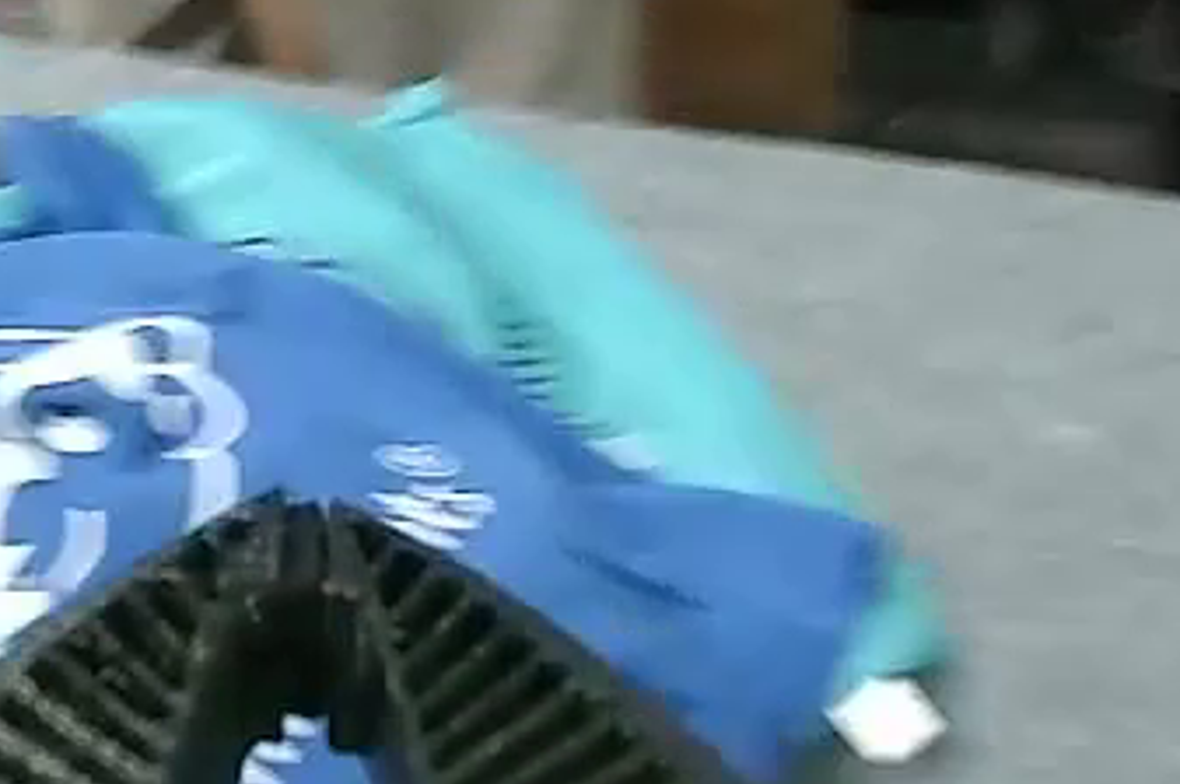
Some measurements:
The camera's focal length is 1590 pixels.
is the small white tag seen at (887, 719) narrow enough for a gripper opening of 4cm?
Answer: yes
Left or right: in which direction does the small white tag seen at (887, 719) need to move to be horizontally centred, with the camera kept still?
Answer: left
